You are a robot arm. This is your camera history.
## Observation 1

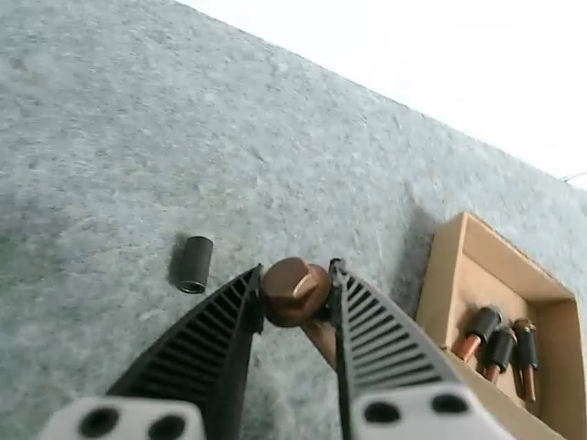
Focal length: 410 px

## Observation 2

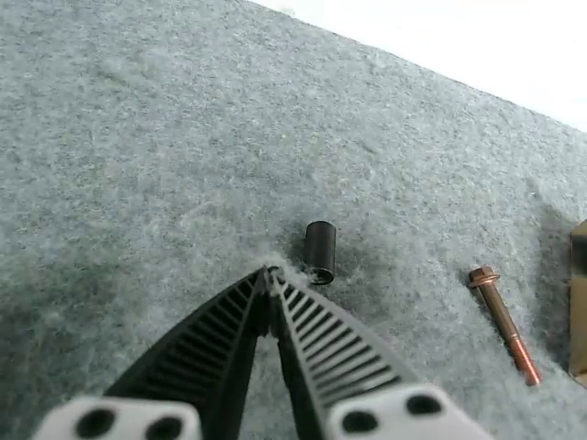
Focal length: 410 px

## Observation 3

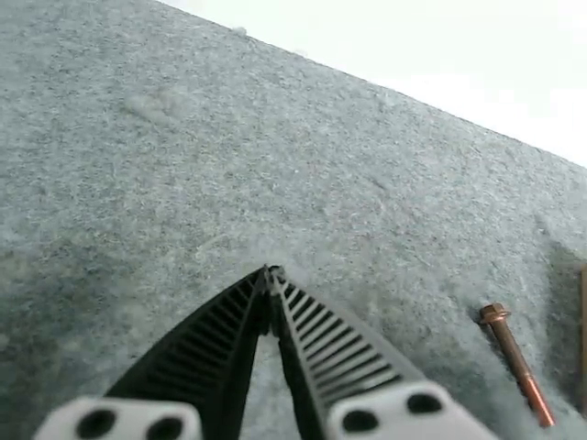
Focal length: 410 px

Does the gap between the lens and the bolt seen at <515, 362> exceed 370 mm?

Nope

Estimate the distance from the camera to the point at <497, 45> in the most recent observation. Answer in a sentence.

I'd say 408 mm.

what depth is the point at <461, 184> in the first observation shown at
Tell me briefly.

Maybe 485 mm.

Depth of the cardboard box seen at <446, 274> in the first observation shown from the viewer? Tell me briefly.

342 mm or so.

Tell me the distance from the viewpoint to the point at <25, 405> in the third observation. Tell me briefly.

156 mm.

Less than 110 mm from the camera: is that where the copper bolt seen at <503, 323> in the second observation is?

Nope

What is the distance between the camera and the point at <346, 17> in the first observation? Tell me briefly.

Looks like 423 mm.

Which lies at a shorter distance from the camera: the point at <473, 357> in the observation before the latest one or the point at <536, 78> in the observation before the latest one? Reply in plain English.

Closer: the point at <473, 357> in the observation before the latest one

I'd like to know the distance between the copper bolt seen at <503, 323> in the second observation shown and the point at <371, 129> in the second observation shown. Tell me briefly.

174 mm or so.

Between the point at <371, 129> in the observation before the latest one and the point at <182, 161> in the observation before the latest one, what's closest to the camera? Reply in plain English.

The point at <182, 161> in the observation before the latest one.

